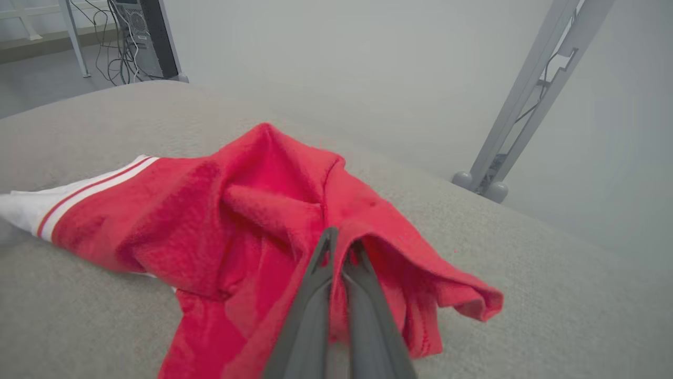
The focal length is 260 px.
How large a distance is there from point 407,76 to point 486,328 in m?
0.507

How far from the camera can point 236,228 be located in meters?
0.154

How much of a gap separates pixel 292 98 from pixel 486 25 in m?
0.474

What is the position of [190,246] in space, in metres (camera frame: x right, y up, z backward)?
(-0.084, -0.021, -0.151)

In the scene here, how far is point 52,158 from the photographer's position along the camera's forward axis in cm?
27.8

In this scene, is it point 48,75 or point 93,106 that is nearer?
point 93,106

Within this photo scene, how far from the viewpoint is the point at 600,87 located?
1.281ft

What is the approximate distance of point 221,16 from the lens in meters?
0.687

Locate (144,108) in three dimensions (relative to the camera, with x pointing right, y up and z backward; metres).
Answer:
(-0.289, 0.154, -0.387)

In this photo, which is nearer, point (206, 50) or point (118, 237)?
point (118, 237)

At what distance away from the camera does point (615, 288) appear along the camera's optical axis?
223mm

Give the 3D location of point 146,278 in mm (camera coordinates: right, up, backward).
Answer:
(-134, -48, -183)

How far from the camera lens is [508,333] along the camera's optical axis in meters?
0.177

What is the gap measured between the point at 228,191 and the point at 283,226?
4.2cm

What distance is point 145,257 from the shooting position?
15.0cm

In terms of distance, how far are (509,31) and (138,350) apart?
612mm

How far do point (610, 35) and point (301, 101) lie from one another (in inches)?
24.16

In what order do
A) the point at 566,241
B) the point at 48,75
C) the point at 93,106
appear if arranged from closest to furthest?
the point at 566,241
the point at 93,106
the point at 48,75

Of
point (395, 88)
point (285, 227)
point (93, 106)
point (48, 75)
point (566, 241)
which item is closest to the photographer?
point (285, 227)

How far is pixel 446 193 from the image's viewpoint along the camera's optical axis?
30.3 cm

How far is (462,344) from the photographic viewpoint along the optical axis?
168 millimetres

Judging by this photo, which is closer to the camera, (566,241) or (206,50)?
(566,241)

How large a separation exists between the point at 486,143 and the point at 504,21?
213 millimetres
